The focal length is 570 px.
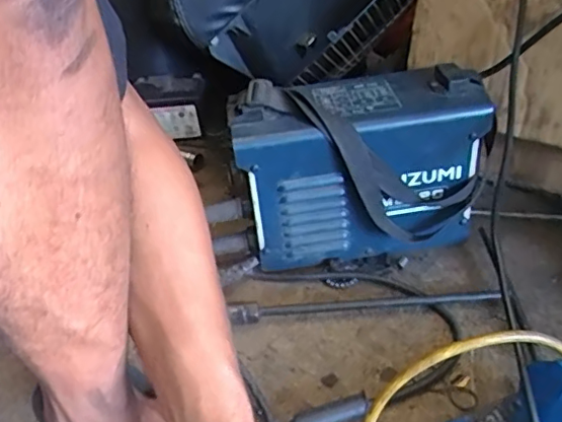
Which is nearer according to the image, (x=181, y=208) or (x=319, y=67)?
(x=181, y=208)

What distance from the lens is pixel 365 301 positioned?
0.598 m

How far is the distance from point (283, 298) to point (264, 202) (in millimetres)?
109

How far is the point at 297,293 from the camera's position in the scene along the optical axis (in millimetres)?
619

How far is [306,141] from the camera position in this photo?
55.6 cm

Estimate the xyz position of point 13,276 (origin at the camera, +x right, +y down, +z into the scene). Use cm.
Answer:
(-10.6, 2.6, 22.4)

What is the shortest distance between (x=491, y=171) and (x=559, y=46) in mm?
181

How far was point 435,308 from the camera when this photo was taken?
576 millimetres

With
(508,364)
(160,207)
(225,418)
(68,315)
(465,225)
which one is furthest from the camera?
(465,225)

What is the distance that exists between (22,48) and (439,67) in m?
0.522

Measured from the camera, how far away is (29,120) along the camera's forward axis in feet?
0.574

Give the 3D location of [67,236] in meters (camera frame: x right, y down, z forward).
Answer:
(-0.085, 0.010, 0.224)

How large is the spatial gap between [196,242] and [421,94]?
34.0cm

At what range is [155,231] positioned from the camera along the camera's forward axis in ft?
1.094

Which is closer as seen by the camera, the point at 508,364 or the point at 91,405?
the point at 91,405

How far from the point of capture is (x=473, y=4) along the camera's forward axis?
615 mm

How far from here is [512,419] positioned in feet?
1.403

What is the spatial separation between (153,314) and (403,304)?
0.332 m

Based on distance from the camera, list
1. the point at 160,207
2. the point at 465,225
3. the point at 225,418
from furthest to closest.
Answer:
the point at 465,225 > the point at 160,207 > the point at 225,418

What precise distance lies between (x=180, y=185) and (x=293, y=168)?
0.232 metres

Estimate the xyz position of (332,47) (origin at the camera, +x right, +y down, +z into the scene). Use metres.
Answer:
(0.059, -0.186, 0.644)

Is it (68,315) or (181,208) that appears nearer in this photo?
(68,315)

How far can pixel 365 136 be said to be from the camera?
0.554 meters
